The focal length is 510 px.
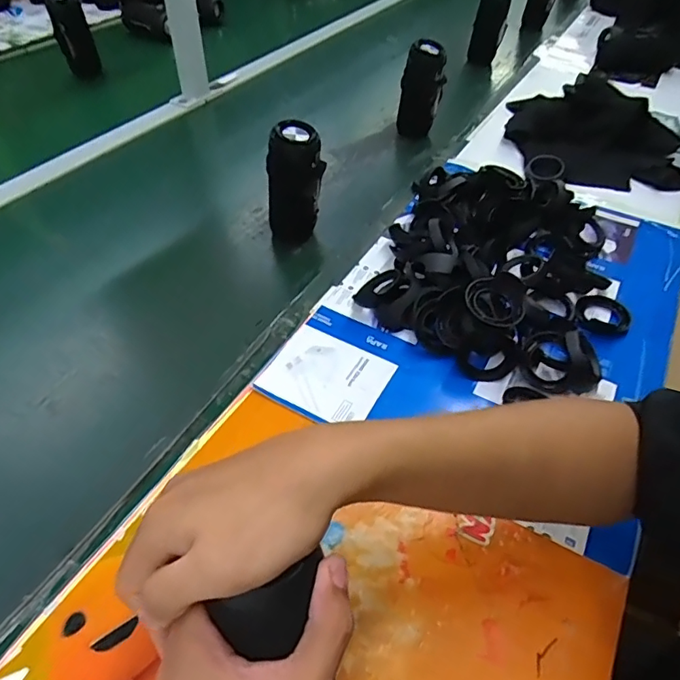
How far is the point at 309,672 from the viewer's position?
0.25 meters

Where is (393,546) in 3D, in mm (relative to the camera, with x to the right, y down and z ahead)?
(44, 170, 423)

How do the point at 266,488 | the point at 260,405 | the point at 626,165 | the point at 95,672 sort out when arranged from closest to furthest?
1. the point at 266,488
2. the point at 95,672
3. the point at 260,405
4. the point at 626,165

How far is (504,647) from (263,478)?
0.808 ft

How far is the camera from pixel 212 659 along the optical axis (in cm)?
25.5

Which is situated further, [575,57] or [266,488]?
[575,57]

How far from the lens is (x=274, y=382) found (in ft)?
1.75

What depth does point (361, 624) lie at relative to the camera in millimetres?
382

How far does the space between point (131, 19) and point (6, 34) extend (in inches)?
12.34

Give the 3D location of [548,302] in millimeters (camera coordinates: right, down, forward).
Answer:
(250, -45, 615)

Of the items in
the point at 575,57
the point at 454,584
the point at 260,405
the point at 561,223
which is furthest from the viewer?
the point at 575,57

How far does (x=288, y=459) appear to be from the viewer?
27.0cm

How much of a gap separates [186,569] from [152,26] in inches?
57.56

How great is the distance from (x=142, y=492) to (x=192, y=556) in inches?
9.24

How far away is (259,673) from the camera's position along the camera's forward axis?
0.25 metres

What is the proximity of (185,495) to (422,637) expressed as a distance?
22.4 cm

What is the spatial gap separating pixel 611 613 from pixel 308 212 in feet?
1.80

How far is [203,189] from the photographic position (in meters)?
1.09

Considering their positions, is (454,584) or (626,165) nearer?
(454,584)

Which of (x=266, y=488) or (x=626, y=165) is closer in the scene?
(x=266, y=488)

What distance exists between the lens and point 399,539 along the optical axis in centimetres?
42.7

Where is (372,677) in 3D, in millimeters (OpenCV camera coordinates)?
(23, 236, 359)

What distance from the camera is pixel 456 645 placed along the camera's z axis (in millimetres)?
375
